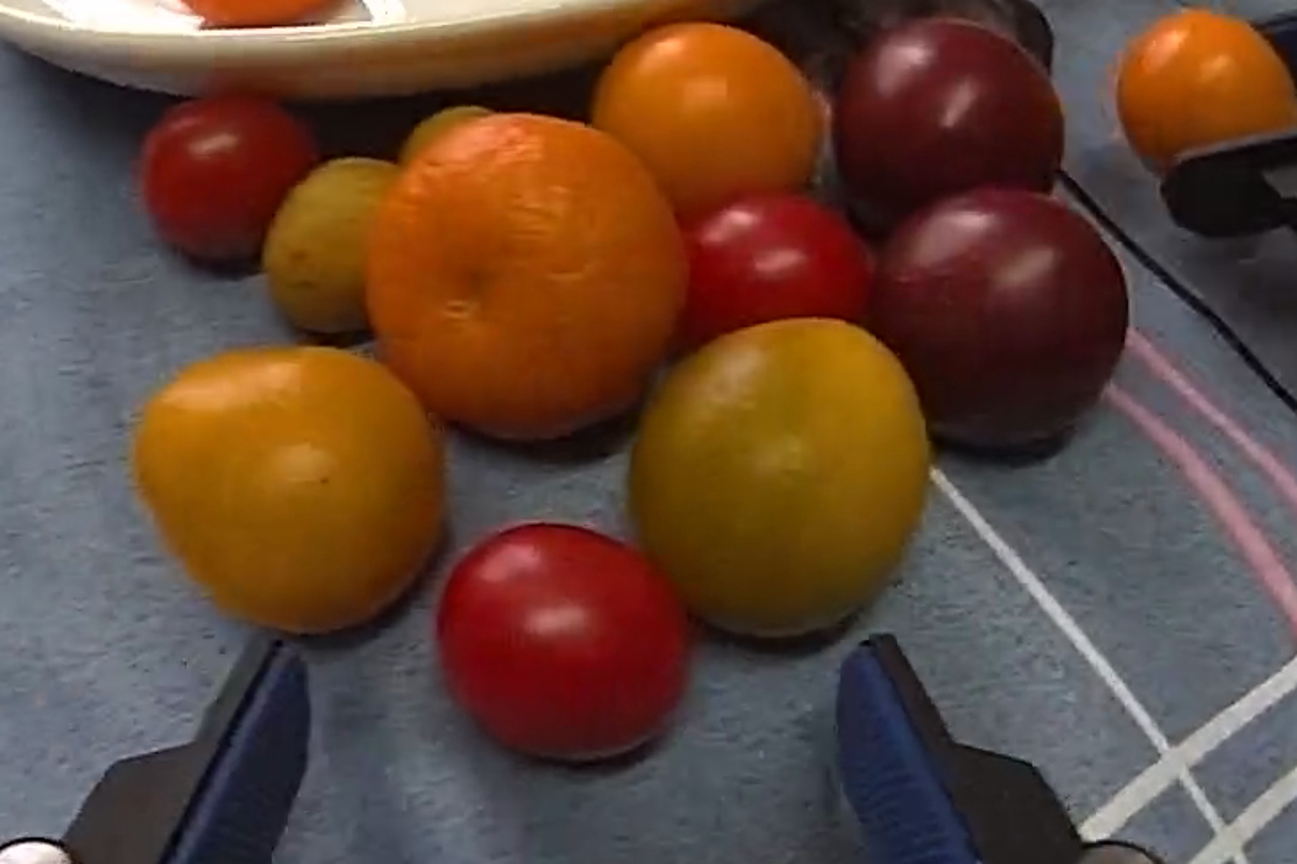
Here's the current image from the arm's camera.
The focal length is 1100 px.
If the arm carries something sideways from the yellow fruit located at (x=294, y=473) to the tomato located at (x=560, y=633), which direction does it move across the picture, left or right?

Right

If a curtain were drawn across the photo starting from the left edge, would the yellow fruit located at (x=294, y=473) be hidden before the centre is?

Yes

